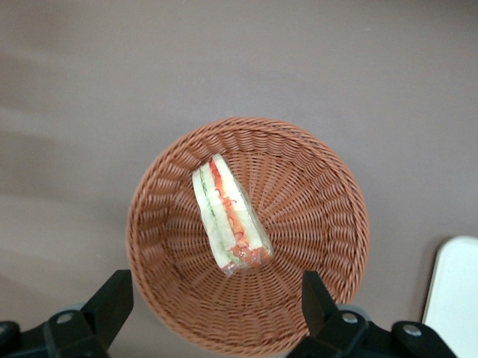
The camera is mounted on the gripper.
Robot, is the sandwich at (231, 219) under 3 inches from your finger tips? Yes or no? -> no
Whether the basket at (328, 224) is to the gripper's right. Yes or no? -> yes
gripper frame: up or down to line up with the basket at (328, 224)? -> down
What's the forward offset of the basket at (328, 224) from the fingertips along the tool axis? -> 221 millimetres
